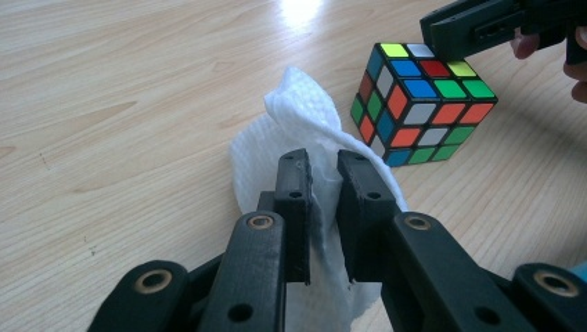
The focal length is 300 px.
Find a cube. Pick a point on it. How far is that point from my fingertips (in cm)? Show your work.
Where the fingertips would meet: pixel (319, 186), depth: about 11.4 cm
Cube: pixel (424, 100), depth: about 15.8 cm
Ahead = object depth - fingertip depth = 15.8 - 11.4 = 4.4 cm
Right of the fingertips: about 5.9 cm
Down from the fingertips: about -4.2 cm
Distance = sqrt(ahead^2 + right^2 + down^2) = sqrt(4.4^2 + 5.9^2 + (-4.2)^2) = 8.5 cm
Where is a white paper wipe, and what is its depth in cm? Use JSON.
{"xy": [327, 307], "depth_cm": 9.4}
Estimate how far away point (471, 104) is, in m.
0.166
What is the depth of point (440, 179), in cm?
20.0
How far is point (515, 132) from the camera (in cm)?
23.9
